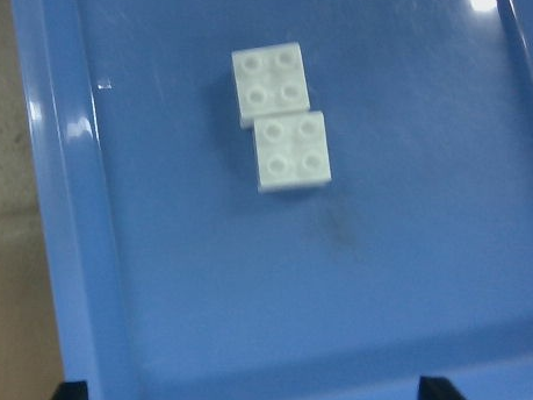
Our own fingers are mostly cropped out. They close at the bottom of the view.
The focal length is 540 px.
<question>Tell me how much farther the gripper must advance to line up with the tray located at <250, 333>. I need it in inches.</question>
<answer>Looks like 4 inches.</answer>
